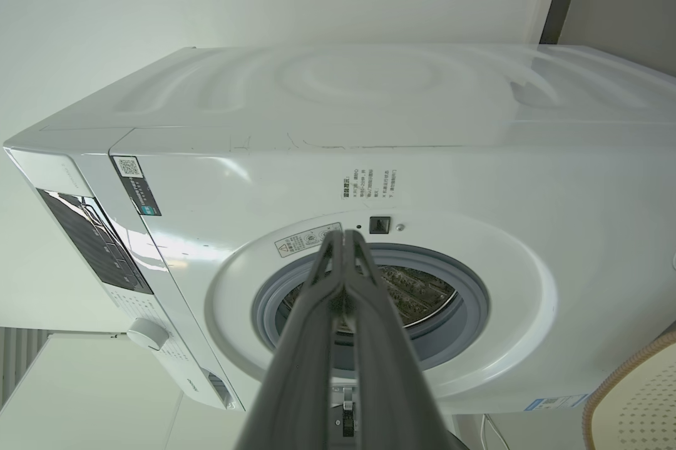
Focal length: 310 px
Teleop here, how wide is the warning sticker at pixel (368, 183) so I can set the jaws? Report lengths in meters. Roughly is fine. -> I'd estimate 0.03 meters.
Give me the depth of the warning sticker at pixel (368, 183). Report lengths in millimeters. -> Looks like 279 millimeters.
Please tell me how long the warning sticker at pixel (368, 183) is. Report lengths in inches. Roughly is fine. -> 2 inches, roughly.
